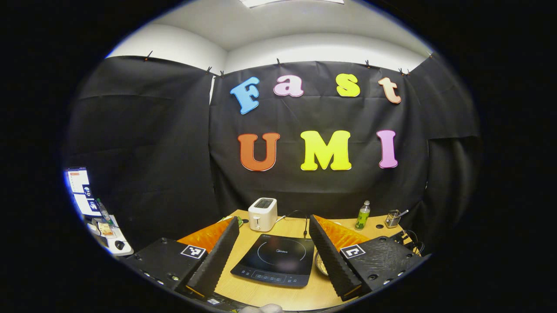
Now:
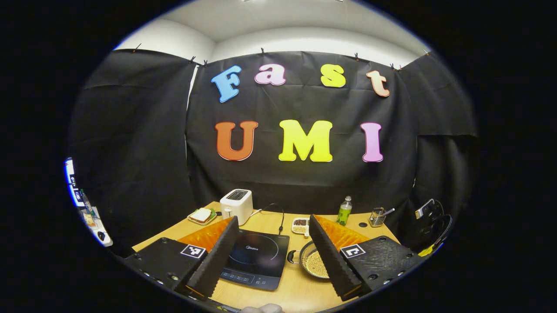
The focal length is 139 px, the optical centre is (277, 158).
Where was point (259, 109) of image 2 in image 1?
[280, 120]
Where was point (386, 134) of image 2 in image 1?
[399, 140]
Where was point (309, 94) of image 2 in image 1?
[326, 105]
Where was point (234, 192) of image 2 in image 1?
[260, 201]
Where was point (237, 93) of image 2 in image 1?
[258, 105]
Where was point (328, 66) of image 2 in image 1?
[343, 76]
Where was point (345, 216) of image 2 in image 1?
[364, 219]
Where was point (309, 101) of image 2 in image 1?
[327, 111]
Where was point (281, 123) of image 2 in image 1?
[302, 134]
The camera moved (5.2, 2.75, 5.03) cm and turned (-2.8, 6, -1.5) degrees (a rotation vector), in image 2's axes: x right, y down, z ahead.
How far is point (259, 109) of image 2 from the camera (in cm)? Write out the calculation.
In image 1: (280, 120)
Lens distortion: too large to triangulate
Estimated depth: about 83.0 cm
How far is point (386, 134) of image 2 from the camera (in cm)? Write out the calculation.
In image 1: (399, 140)
Lens distortion: too large to triangulate
Estimated depth: about 71.4 cm
